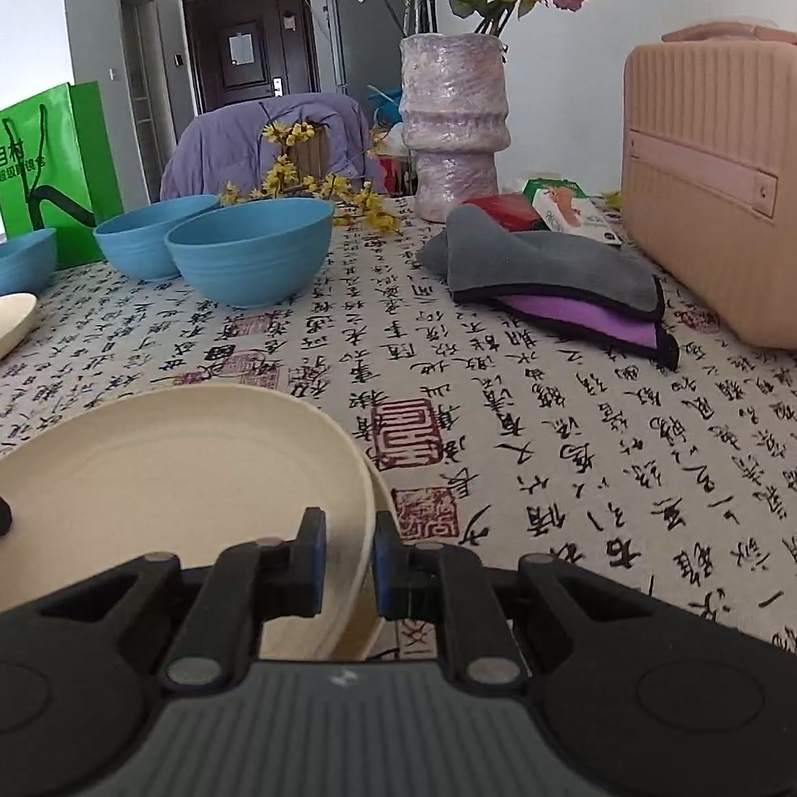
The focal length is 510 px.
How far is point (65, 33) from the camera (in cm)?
191.7
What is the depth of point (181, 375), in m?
0.342
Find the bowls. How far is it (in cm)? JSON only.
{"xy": [249, 257], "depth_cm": 35.9}
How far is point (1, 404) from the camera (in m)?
0.342
